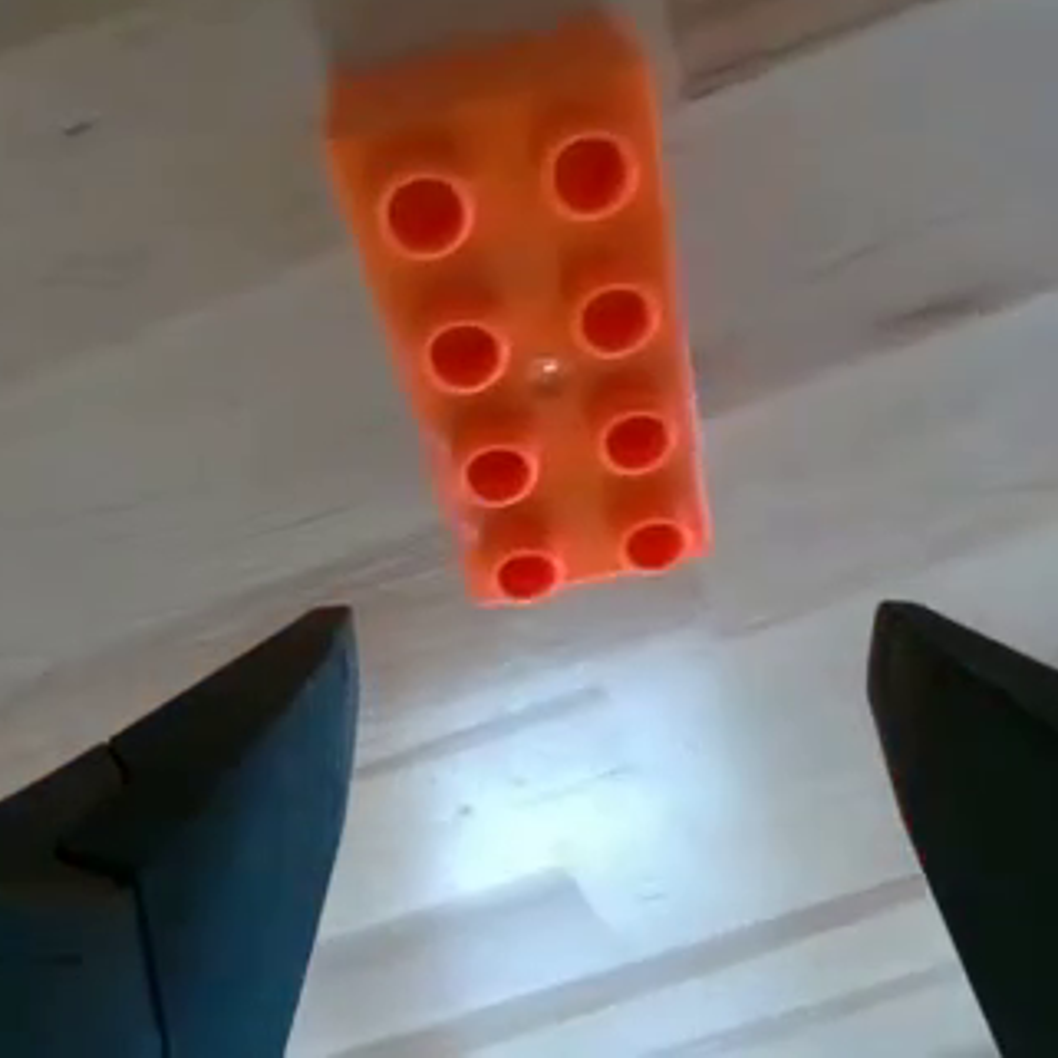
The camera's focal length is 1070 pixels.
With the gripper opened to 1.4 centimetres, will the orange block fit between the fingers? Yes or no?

No.

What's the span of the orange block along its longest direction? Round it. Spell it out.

Six centimetres.

